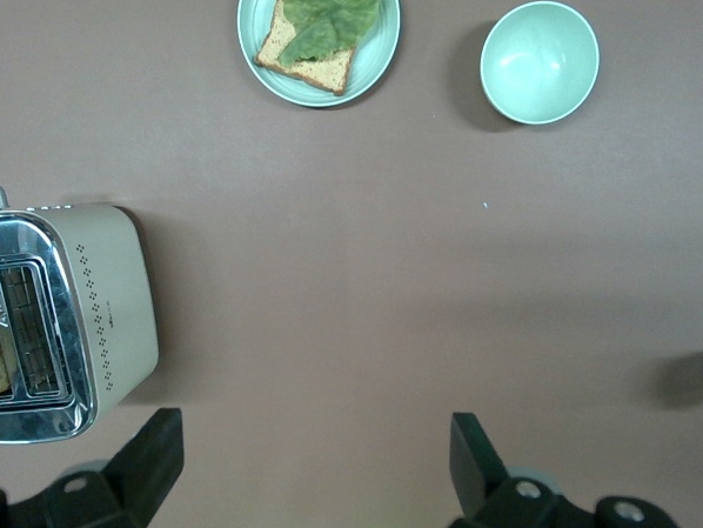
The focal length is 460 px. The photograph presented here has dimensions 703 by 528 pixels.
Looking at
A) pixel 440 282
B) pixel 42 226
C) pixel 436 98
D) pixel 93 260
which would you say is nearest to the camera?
pixel 42 226

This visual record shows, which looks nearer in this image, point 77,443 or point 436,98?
point 436,98

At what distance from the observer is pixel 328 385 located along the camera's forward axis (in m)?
0.650

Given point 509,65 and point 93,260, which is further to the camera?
point 509,65

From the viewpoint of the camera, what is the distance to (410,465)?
66.8 centimetres

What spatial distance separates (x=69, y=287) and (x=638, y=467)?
2.559 feet

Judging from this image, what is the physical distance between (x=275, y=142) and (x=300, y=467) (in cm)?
46.8

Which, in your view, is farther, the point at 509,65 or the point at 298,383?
the point at 298,383

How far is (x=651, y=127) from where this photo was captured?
582mm

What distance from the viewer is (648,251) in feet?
1.994

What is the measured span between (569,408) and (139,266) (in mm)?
626

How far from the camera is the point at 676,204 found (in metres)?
0.597

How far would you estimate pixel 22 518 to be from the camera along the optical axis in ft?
0.332

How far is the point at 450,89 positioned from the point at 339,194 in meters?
0.195

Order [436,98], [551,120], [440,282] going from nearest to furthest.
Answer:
[551,120] → [436,98] → [440,282]

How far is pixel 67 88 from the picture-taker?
1.936 feet

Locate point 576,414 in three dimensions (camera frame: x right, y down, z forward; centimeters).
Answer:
(32.1, 21.5, 64.8)

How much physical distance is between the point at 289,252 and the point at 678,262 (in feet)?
1.713

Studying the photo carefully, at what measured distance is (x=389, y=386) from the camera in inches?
25.52

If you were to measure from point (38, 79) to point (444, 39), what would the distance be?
531 millimetres

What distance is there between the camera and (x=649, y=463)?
0.657m

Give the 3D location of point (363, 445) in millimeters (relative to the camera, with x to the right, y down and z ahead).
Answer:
(18, 265, 664)

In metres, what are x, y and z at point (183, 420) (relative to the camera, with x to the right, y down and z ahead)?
(-0.247, 0.231, 0.665)
